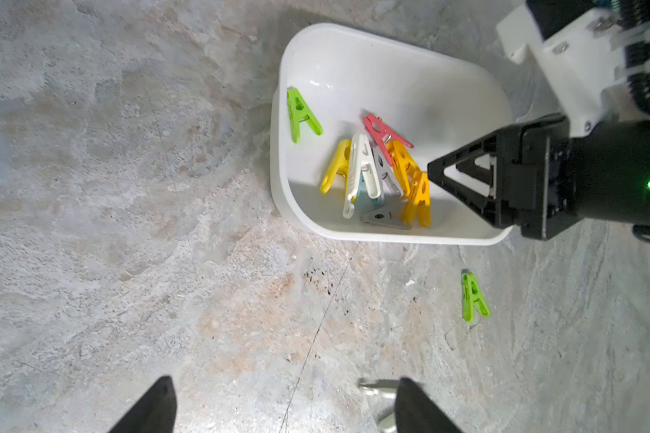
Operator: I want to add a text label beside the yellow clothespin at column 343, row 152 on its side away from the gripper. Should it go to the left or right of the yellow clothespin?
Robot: right
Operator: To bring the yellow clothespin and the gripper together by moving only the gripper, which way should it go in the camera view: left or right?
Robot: right
